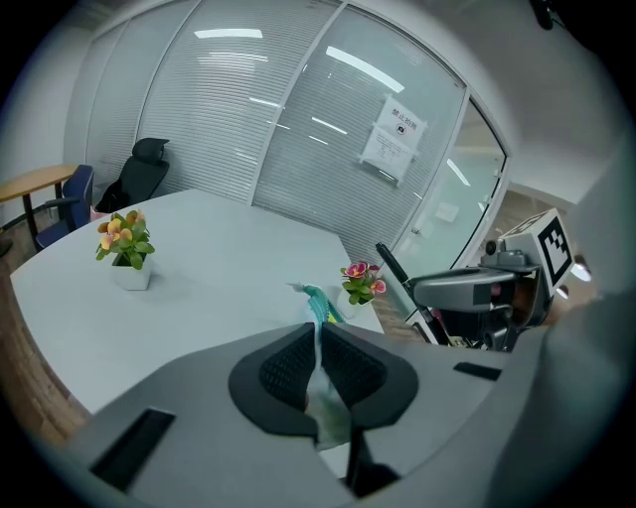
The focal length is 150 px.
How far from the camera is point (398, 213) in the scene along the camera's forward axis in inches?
39.84

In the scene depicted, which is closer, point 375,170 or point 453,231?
point 375,170

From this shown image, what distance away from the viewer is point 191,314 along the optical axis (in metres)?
0.219

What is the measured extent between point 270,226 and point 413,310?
208.0 centimetres

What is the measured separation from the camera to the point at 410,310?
180.3 centimetres

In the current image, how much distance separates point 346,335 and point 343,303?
12.24 inches

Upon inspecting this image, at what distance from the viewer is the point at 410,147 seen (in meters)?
0.771

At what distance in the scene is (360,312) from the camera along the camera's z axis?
0.417 m

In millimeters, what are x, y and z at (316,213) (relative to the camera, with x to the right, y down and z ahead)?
(-7, -247, 945)

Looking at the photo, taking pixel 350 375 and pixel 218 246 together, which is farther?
pixel 218 246

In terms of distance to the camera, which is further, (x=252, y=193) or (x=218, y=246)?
(x=252, y=193)

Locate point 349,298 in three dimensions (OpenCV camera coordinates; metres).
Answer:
(0.073, 0.106, 0.331)

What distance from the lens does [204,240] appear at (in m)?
0.409

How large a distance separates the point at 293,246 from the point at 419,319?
2.034 metres

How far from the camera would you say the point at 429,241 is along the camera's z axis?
1.768m

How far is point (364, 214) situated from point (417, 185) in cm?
47.0

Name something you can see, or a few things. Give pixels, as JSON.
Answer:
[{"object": "pouch fabric", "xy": [317, 303]}]

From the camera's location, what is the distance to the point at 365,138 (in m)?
0.754
